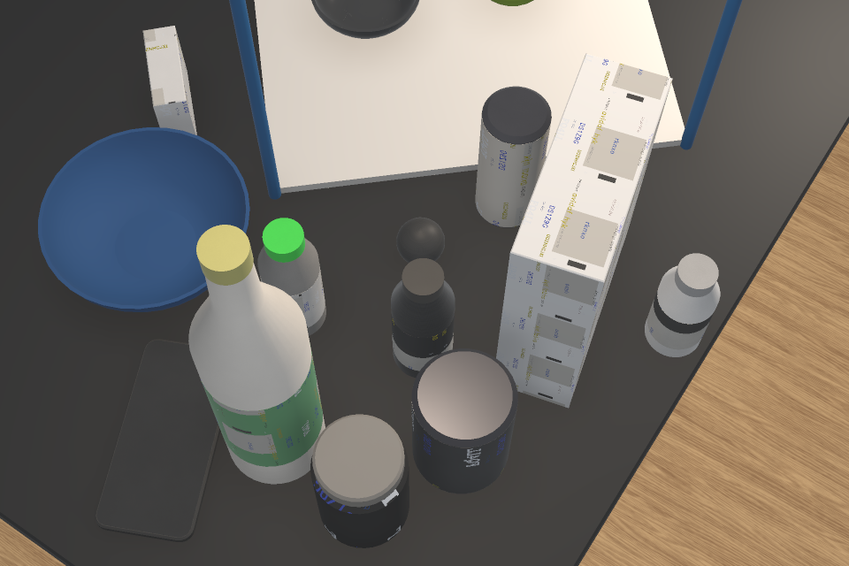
Along the viewing direction, how far away is point 64,197? Use inches. A rough figure will do. Digits only.
40

Along the viewing direction, how far away is point 728,277? Use inches. A rough figure will do. Digits only.
41

Along the viewing direction, how far away is the jar at 361,480? Use inches. A rough figure will do. Digits only.
33

Along the viewing direction, how far away is the bowl at 139,217? Use inches. A rough figure will do. Digits only.
42

Along the viewing direction, how far away is the bottle at 421,316? Use inches. A rough figure will do. Digits only.
36

Along the viewing direction, how far away is point 474,461? Use inches. A rough figure will do. Digits only.
35

What's the camera depth reading for point 796,118? Use inches. A rough figure will do. Digits only.
44

